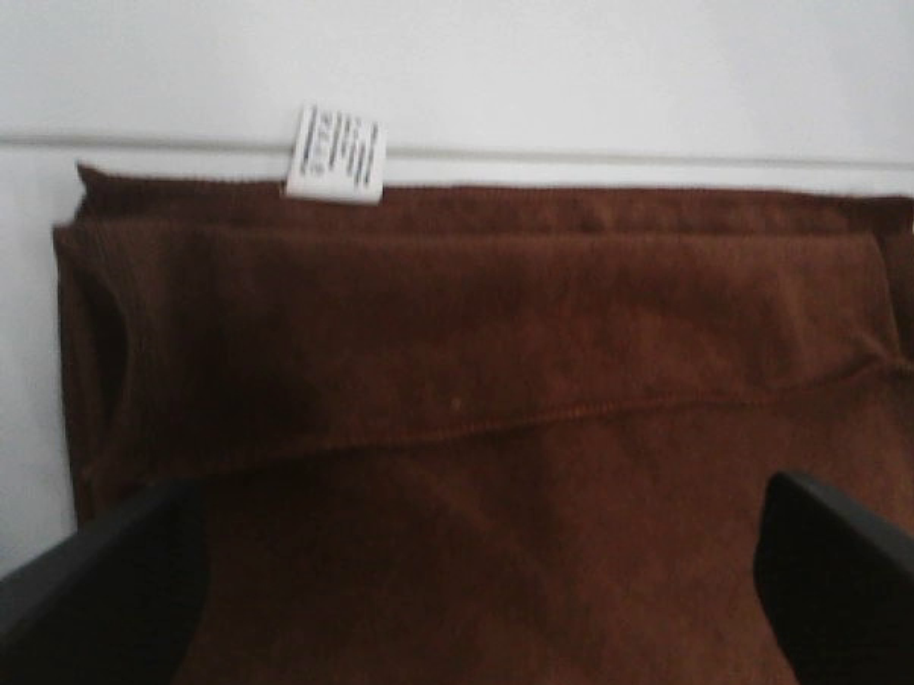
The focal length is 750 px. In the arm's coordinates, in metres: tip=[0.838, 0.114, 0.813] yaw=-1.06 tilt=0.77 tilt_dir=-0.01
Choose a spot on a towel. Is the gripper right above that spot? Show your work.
Towel: pixel (501, 457)
Going straight down, the gripper lands at: (335, 536)
Error right in the image: about 0.048 m
Error up in the image: about 0.022 m
Image right, in the arm's axes = (cos(yaw), sin(yaw)) = (cos(-1.06), sin(-1.06)) = (0.489, -0.872)
Image up, in the arm's axes = (-sin(yaw), cos(yaw)) = (0.872, 0.489)
Move = error right * image right + error up * image up = 0.048 * (0.489, -0.872) + 0.022 * (0.872, 0.489) = (0.043, -0.031) m
Target = tip + move = (0.838, 0.114) + (0.043, -0.031) = (0.881, 0.083) m
Distance to move = sqrt(0.043^2 + (-0.031)^2) = 0.053 m
Lined up (within 0.02 m)? 0.053 >= 0.02, so no
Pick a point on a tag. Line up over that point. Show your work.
Tag: pixel (336, 152)
Going straight down, the gripper lands at: (335, 536)
Error right in the image: about -0.007 m
Error up in the image: about 0.108 m
Image right, in the arm's axes = (cos(yaw), sin(yaw)) = (cos(-1.06), sin(-1.06)) = (0.489, -0.872)
Image up, in the arm's axes = (-sin(yaw), cos(yaw)) = (0.872, 0.489)
Move = error right * image right + error up * image up = -0.007 * (0.489, -0.872) + 0.108 * (0.872, 0.489) = (0.091, 0.059) m
Target = tip + move = (0.838, 0.114) + (0.091, 0.059) = (0.929, 0.173) m
Distance to move = sqrt(0.091^2 + 0.059^2) = 0.108 m
Lined up before moving (within 0.02 m)? 0.108 >= 0.02, so no
